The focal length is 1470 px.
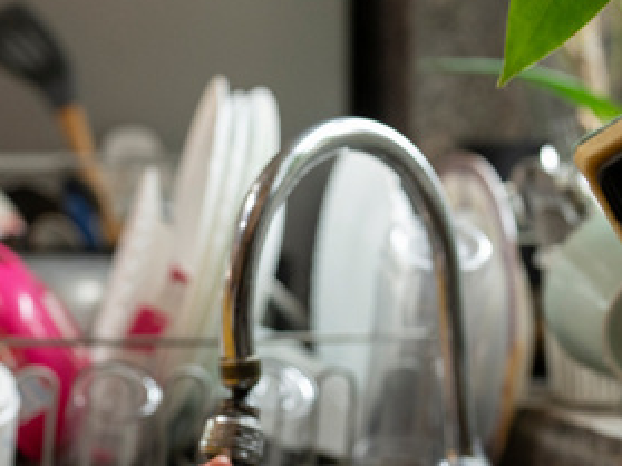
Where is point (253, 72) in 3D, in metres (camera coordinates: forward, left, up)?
(1.90, 0.07, 0.20)

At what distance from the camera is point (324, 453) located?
134 cm

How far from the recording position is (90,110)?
185cm

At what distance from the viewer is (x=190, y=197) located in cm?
131

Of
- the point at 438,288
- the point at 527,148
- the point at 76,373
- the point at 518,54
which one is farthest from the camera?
the point at 527,148

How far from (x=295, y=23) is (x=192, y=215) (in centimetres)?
68

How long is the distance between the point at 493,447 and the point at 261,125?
0.35 metres

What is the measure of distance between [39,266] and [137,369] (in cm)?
26

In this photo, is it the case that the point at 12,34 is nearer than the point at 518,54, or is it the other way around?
the point at 518,54

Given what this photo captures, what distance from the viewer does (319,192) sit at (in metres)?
1.86

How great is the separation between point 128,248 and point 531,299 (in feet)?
1.25

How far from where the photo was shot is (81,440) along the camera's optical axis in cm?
126

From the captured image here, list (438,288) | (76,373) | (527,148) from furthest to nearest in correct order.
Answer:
(527,148) → (76,373) → (438,288)

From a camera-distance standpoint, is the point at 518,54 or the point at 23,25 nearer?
the point at 518,54

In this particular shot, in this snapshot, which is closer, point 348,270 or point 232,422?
point 232,422

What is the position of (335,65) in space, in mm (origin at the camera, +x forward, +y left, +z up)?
(1923, -30, 214)

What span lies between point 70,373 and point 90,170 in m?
0.47

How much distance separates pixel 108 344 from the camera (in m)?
1.21

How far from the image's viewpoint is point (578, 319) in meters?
1.13

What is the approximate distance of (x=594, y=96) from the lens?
1.28 m

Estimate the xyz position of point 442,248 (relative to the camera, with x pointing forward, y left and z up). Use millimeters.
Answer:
(1057, -93, -11)

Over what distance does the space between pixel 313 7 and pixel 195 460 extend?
32.1 inches

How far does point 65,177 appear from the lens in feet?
5.84
